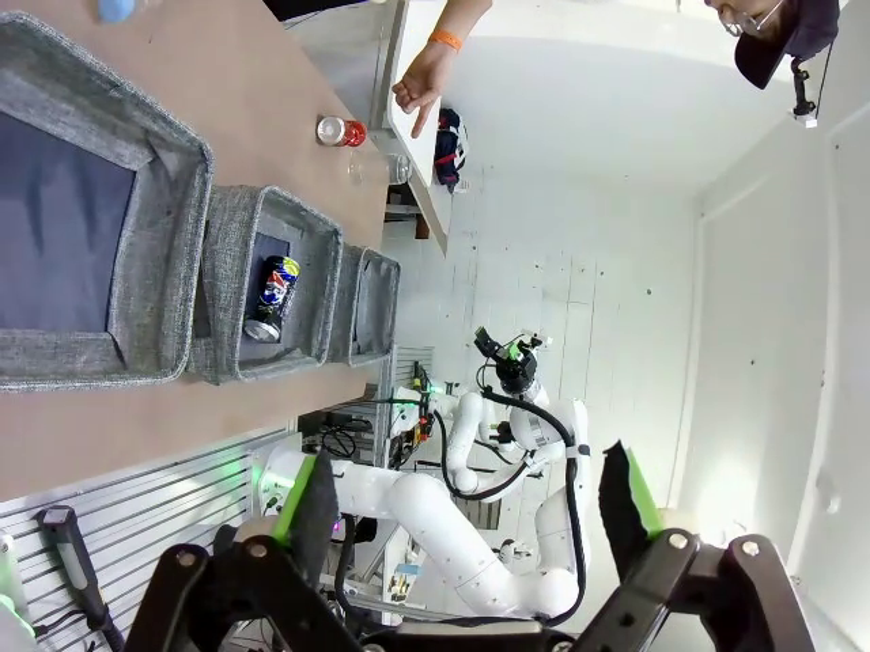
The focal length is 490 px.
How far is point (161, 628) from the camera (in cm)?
7.0
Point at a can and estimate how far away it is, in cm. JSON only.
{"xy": [264, 325], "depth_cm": 62.1}
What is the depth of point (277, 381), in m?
0.762
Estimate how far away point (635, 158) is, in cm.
295.0
